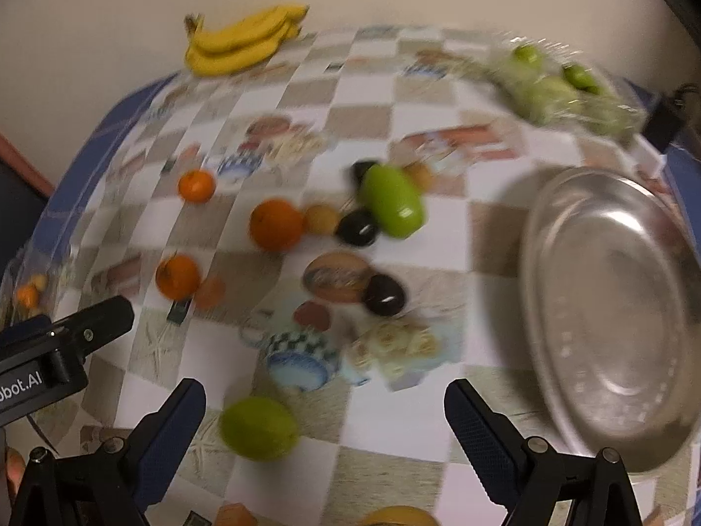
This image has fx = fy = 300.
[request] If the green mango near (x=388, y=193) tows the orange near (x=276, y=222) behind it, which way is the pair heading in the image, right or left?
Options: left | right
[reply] right
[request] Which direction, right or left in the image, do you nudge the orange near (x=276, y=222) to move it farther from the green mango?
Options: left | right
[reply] left
